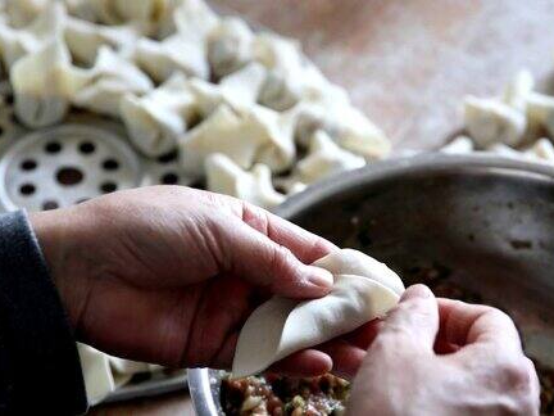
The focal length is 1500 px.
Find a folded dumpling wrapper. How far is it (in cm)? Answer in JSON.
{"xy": [317, 315], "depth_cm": 72.5}
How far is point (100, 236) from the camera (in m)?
0.730
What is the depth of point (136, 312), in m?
0.746
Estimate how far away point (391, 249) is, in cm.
87.2
